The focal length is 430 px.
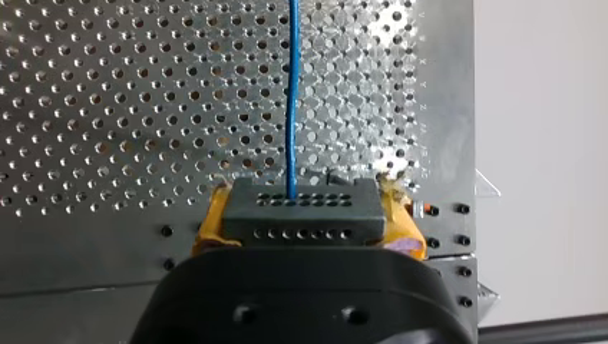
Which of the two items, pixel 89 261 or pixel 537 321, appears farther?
pixel 537 321

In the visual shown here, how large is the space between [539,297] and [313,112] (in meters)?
0.333

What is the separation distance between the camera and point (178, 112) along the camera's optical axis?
0.377m

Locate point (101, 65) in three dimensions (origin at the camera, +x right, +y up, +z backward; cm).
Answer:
(-17.1, 9.9, -36.2)

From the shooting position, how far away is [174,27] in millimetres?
371

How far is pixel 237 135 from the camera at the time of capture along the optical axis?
0.388 metres

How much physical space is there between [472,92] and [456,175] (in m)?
0.081

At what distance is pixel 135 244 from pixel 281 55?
0.210 metres

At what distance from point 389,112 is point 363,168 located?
0.058 meters

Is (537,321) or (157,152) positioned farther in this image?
(537,321)

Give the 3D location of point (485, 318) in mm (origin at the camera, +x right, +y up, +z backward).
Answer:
(199, -150, -481)

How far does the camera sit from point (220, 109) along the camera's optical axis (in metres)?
0.384

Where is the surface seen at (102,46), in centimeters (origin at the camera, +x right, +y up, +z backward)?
(-17.0, 11.5, -36.2)

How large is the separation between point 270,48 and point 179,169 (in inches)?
5.27

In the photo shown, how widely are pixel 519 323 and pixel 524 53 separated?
0.957 feet

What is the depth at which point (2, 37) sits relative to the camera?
356 millimetres

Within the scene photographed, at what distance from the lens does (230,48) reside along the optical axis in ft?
1.243

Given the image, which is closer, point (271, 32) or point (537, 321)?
point (271, 32)

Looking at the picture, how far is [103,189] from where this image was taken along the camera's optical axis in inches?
14.57

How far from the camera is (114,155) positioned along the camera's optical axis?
368mm

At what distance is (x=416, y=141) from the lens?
0.411m
